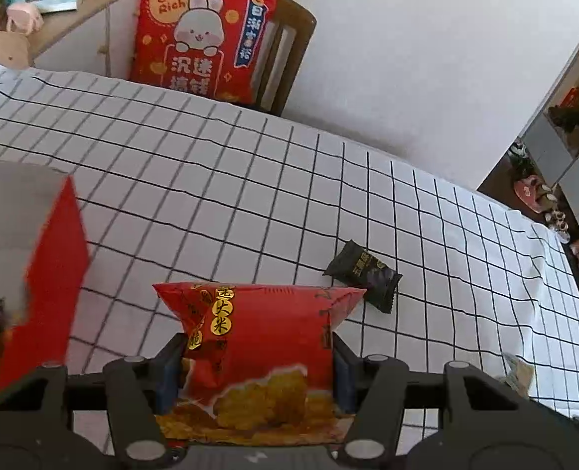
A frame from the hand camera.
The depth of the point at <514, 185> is 211.6 centimetres.
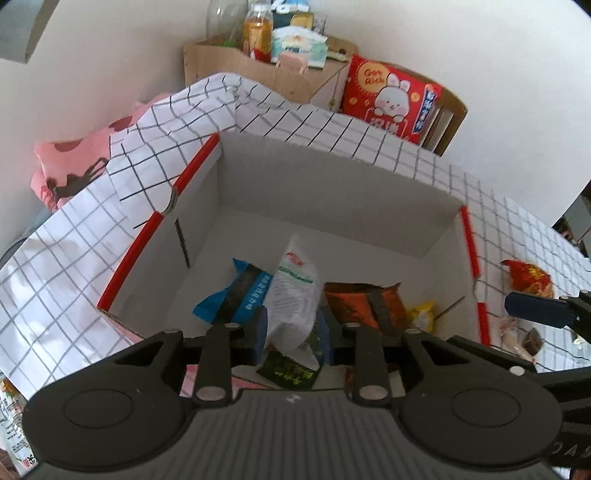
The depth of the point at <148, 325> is 20.7 centimetres.
